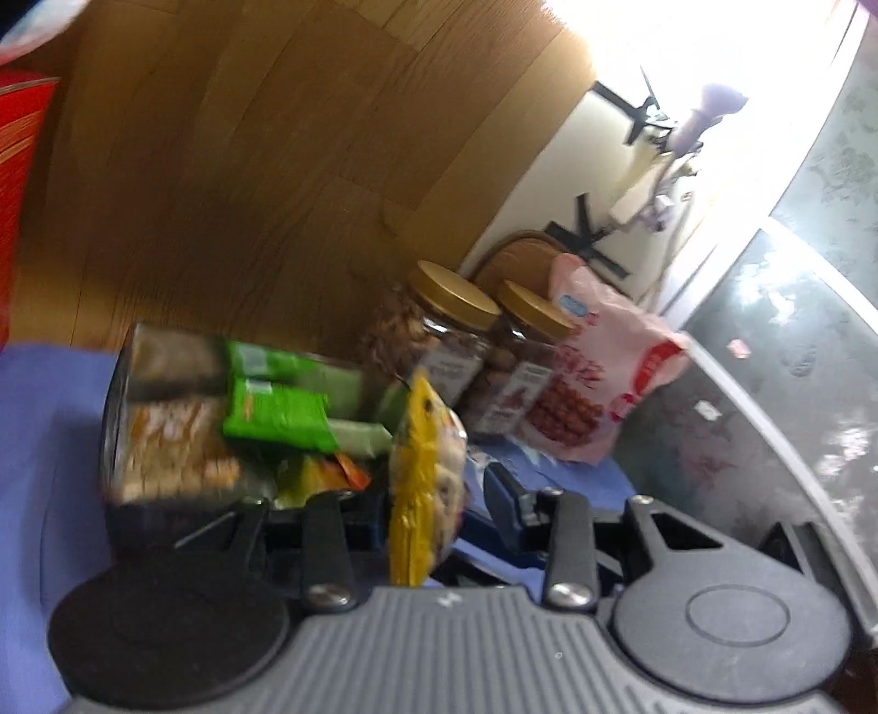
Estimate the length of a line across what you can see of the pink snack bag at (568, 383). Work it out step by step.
True size ≈ 22.9 cm
Endpoints: (526, 441), (629, 300)
Size in the image = √((629 - 526)² + (441 - 300)²) = 175 px
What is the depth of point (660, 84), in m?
0.356
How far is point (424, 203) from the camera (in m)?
0.358
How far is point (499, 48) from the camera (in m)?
0.261
